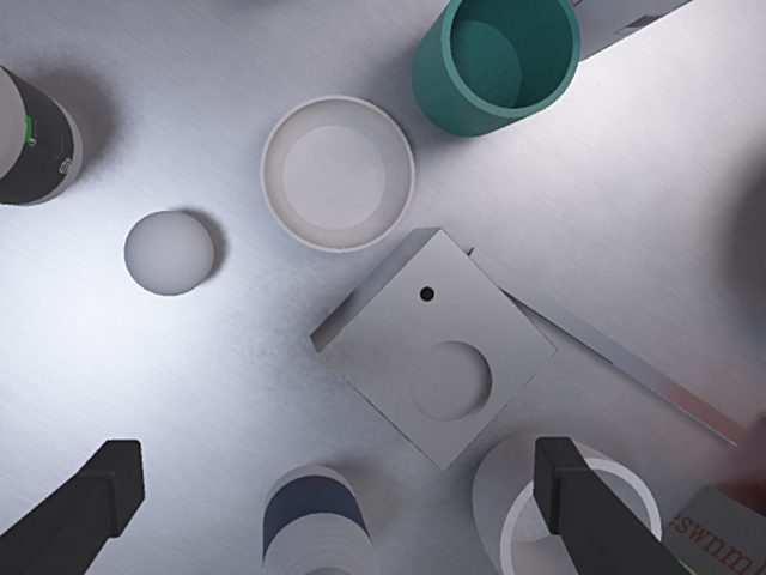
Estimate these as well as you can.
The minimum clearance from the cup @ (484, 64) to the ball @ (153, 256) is 12.4 centimetres.
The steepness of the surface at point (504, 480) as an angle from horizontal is 88°.
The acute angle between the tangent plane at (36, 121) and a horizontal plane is 90°.
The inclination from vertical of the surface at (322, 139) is 90°.
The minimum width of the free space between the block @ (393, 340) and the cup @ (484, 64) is 5.2 centimetres.
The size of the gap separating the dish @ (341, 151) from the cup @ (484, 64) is 2.0 centimetres.
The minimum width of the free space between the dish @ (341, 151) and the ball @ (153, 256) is 3.0 centimetres.
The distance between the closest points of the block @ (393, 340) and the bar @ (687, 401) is 0.5 centimetres.
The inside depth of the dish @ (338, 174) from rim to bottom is 1.8 centimetres.
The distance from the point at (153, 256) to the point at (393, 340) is 11.1 centimetres.
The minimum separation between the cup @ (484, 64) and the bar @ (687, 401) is 5.8 centimetres.
